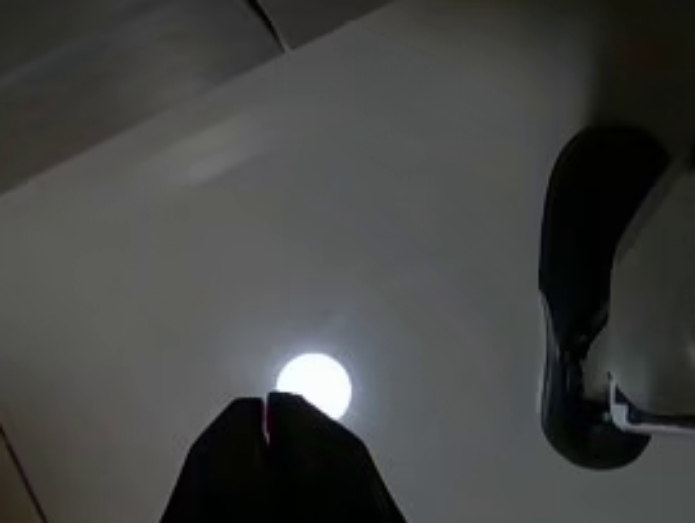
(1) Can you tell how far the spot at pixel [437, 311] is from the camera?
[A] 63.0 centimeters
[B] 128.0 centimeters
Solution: [A]
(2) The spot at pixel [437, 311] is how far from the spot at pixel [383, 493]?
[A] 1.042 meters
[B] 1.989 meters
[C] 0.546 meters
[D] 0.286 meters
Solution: [C]
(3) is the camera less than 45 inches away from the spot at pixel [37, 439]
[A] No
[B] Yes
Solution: [B]
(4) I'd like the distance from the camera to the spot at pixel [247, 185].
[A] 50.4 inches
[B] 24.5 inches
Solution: [B]
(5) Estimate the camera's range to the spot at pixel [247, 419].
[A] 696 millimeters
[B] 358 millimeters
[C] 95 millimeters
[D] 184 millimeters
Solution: [C]
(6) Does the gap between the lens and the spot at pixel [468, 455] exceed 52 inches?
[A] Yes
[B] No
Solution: [B]
